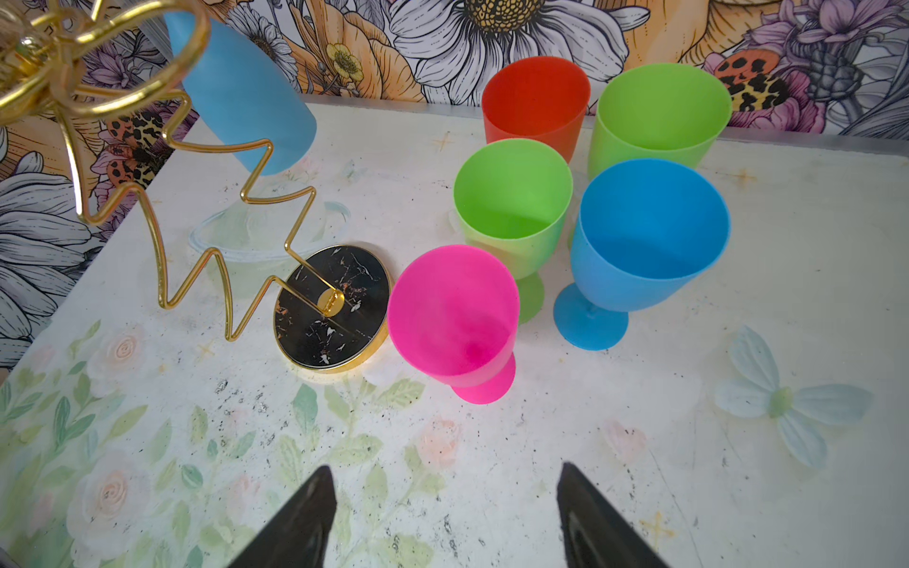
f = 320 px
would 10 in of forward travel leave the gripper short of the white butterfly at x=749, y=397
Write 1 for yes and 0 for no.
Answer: 0
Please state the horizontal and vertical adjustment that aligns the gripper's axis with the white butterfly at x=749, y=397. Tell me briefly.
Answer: Move 11.1 in right and 4.6 in down.
